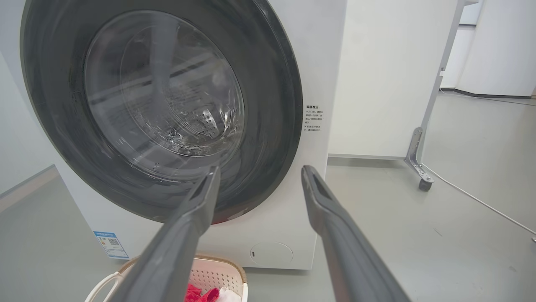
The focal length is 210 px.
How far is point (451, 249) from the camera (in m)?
0.655
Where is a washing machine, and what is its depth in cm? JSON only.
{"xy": [173, 87], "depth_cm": 39.3}
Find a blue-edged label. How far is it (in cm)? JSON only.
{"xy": [114, 250], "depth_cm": 57.9}
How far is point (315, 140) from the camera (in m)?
0.389
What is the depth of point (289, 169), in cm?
42.0
